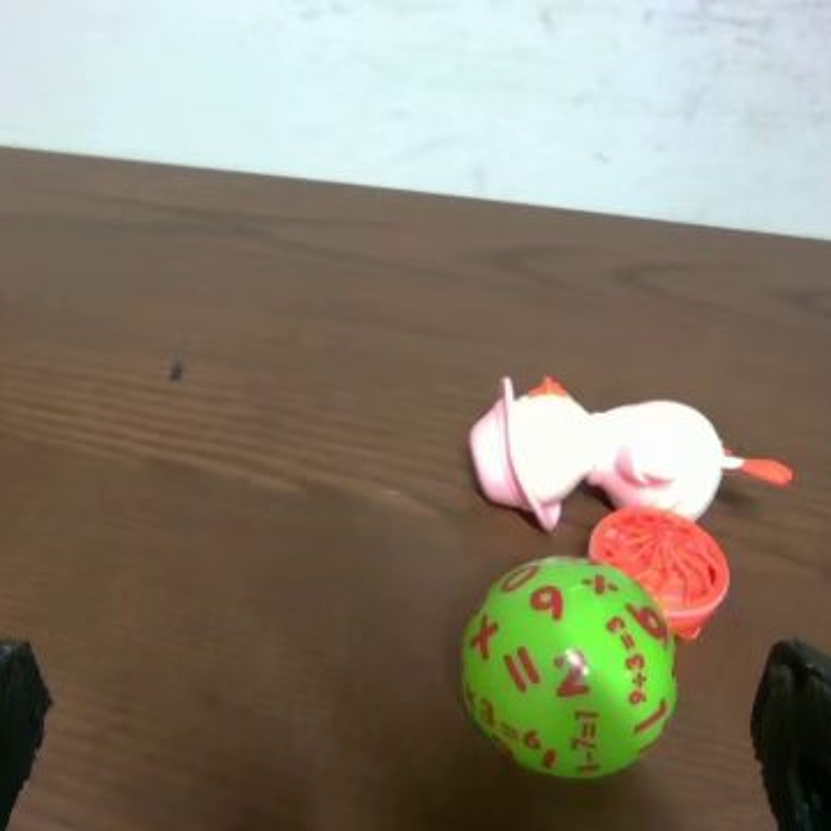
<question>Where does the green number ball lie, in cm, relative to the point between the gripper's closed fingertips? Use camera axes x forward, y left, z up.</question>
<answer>[11.2, -5.1, -2.8]</answer>
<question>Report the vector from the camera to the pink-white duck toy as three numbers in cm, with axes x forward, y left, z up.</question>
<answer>[30.2, -10.2, -1.3]</answer>
